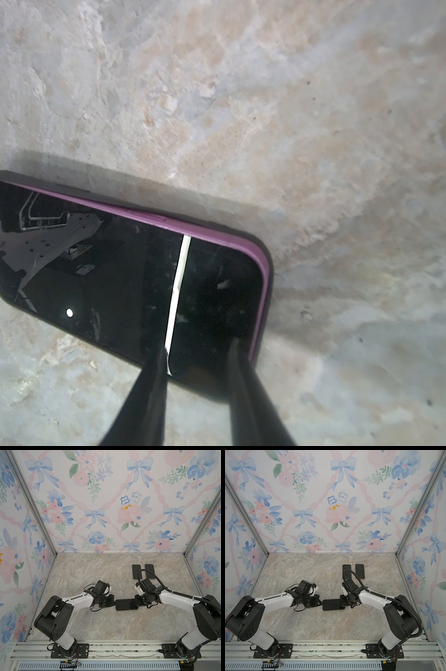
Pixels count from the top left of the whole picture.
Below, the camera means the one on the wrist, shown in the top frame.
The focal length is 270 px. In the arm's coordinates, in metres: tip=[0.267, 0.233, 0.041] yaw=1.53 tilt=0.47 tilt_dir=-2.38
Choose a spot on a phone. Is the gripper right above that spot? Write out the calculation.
Phone: at (126, 276)
Where the gripper would land: (205, 340)
Offset right in the image ≈ -0.035 m
Offset up in the image ≈ 0.021 m
Image right, in the arm's axes = (cos(yaw), sin(yaw)) = (cos(1.53), sin(1.53)) = (0.041, 0.999)
Image up, in the arm's axes = (-sin(yaw), cos(yaw)) = (-0.999, 0.041)
Move = offset right × image right + offset up × image up = -0.035 × (0.041, 0.999) + 0.021 × (-0.999, 0.041) = (-0.022, -0.034) m
New position = tip + move = (0.267, 0.233) + (-0.022, -0.034) = (0.245, 0.199) m
Distance to move = √((-0.022)² + (-0.034)²) = 0.040 m
Lined up (within 0.02 m)? 0.040 ≥ 0.02, so no
